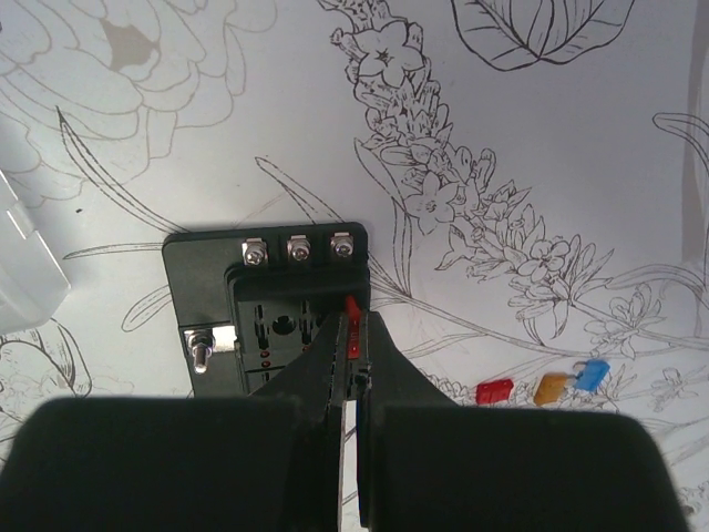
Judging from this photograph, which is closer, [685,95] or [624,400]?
[685,95]

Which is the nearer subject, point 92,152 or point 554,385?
point 92,152

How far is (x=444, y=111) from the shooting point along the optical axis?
0.144 metres

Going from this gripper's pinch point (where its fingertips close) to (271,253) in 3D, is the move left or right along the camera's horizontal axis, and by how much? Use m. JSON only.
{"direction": "left", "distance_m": 0.024}

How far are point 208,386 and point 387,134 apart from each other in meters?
0.117

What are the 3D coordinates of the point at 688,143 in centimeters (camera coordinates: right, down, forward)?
(13.1, -4.9, 17.0)

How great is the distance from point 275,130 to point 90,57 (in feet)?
0.172

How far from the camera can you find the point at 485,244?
17.6 centimetres

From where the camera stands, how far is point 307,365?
9.4cm

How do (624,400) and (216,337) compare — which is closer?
(216,337)

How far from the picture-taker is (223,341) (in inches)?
6.39

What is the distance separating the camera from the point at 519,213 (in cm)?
17.1

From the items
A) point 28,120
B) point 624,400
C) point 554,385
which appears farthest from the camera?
point 624,400

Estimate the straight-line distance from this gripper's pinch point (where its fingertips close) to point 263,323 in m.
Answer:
0.027

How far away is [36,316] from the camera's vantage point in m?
0.132

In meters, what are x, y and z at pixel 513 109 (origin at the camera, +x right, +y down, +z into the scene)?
(0.053, -0.055, 0.149)

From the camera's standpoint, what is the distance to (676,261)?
0.203 m

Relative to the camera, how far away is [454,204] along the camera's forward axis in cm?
16.3

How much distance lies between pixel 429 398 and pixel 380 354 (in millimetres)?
24

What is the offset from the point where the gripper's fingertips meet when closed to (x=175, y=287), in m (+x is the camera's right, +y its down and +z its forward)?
(-0.058, -0.011, 0.003)

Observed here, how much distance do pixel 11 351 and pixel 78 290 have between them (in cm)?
3.8

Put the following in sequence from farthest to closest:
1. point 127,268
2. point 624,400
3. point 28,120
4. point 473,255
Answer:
point 624,400 > point 473,255 > point 127,268 > point 28,120

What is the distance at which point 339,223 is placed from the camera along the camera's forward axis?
0.157 metres

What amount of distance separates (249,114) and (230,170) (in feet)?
0.061

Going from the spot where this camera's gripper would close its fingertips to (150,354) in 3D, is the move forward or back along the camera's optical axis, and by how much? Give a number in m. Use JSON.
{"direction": "forward", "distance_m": 0.021}

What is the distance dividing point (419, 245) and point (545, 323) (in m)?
0.083

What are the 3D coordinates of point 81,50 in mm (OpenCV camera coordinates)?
(-74, -59, 116)
